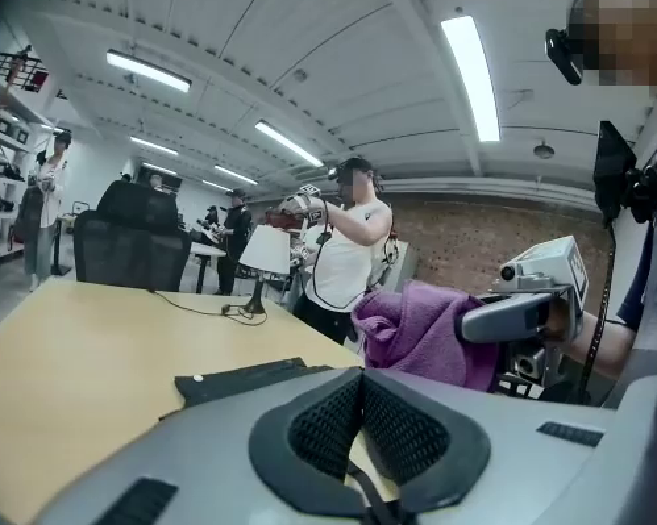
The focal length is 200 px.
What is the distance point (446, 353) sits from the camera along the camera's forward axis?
12.2 cm

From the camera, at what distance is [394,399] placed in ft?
0.243

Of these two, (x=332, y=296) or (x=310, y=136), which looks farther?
(x=310, y=136)

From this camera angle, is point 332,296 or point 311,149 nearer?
point 332,296

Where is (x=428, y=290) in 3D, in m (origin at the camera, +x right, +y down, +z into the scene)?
(0.082, 0.023, 0.149)

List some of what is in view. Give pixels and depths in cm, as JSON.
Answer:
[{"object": "cloth", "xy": [419, 332], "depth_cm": 12.8}]

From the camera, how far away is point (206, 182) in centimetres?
513.6

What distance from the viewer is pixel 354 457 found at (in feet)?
0.779

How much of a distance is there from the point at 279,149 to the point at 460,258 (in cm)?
388.7

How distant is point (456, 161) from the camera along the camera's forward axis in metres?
2.355

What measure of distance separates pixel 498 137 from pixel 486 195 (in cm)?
127.6

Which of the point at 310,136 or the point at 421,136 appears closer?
the point at 421,136

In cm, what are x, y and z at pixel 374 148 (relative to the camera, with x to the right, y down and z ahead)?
(67.7, -182.1, 285.1)

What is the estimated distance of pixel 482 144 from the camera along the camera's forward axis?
179.0 cm

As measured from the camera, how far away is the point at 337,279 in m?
0.940

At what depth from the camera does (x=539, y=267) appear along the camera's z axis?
14.4 centimetres

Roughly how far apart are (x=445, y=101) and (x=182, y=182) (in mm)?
6249

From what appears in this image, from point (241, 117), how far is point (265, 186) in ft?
8.056
